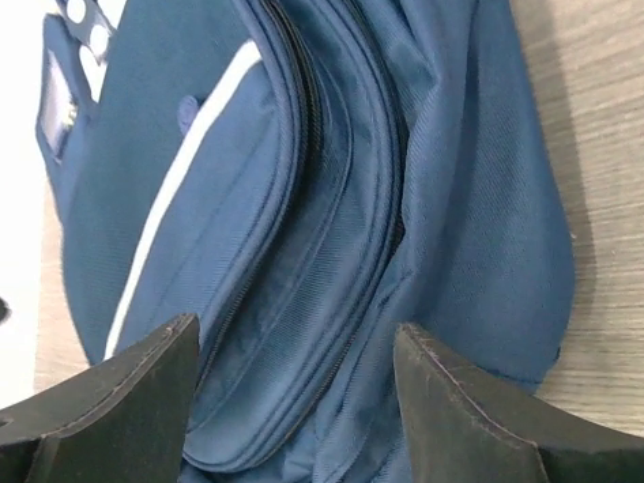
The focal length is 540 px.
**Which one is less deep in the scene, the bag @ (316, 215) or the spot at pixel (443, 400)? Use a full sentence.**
The nearer to the camera, of the bag @ (316, 215) and the spot at pixel (443, 400), is the spot at pixel (443, 400).

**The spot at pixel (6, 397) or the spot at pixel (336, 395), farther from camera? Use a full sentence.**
Of the spot at pixel (6, 397) and the spot at pixel (336, 395), the one with the larger depth is the spot at pixel (6, 397).

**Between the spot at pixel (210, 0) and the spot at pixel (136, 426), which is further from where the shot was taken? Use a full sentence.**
Of the spot at pixel (136, 426) and the spot at pixel (210, 0), the one sitting further away is the spot at pixel (210, 0).

